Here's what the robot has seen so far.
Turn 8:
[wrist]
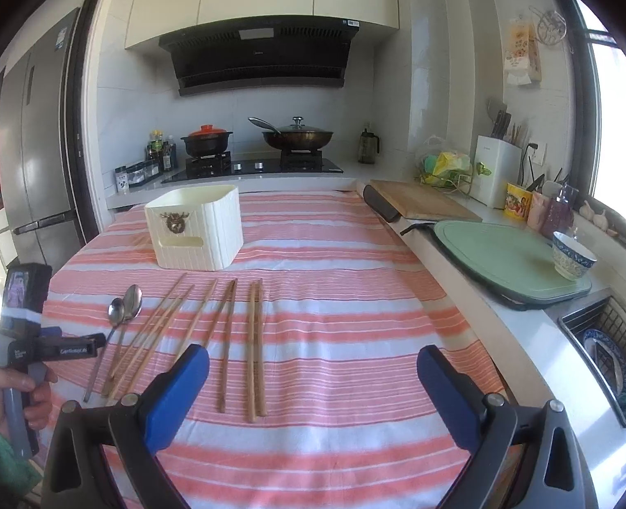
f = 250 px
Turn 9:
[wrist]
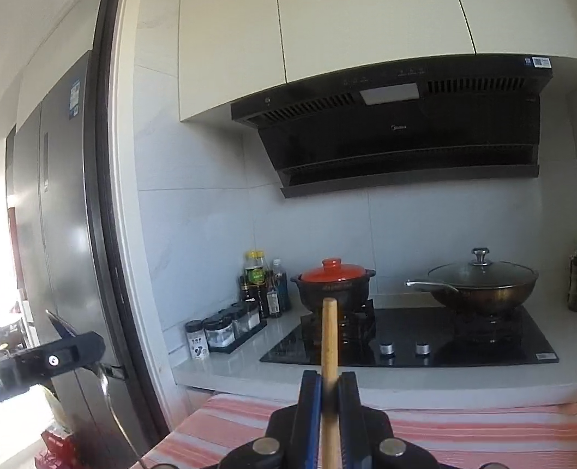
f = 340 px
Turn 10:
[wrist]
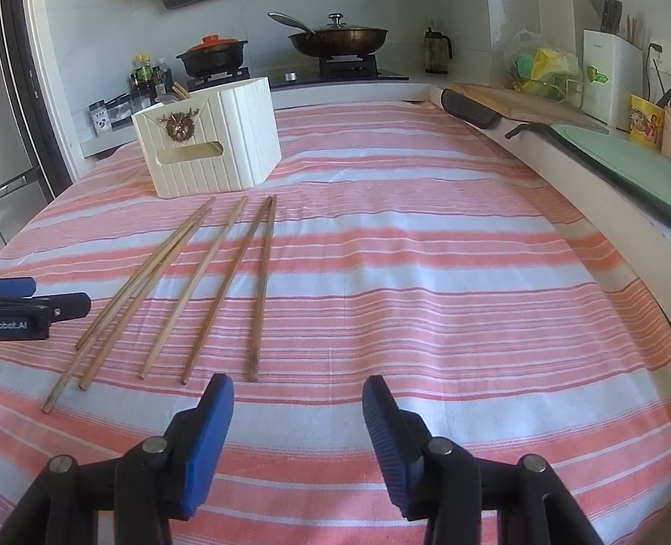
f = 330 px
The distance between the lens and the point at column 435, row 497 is 6.1 centimeters.
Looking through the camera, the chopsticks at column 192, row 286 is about 23.7 centimeters away.
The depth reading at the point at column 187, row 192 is 38.2 centimeters.
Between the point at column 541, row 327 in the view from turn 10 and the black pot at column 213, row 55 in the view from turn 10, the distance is 111.4 centimeters.
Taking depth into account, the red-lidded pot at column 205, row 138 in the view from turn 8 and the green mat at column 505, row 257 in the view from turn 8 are 112.8 centimeters apart.
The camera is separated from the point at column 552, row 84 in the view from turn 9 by 72.1 centimeters.
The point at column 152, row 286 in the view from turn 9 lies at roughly 85.3 centimeters from the camera.
